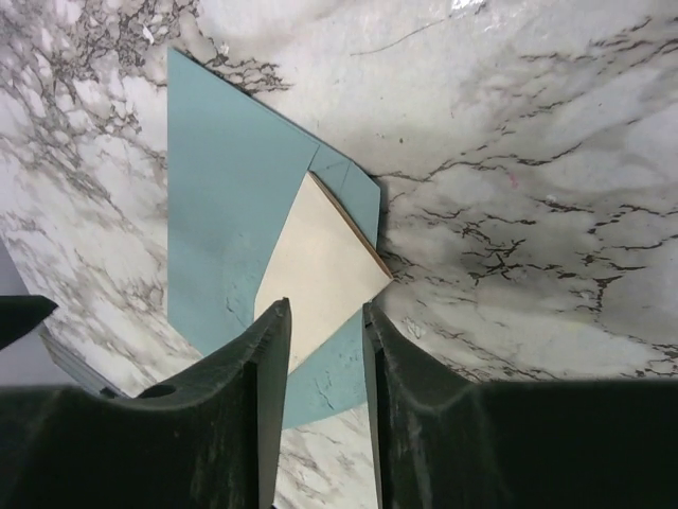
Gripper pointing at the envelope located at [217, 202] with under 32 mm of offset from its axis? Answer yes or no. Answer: no
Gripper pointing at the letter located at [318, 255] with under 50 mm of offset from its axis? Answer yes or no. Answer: yes
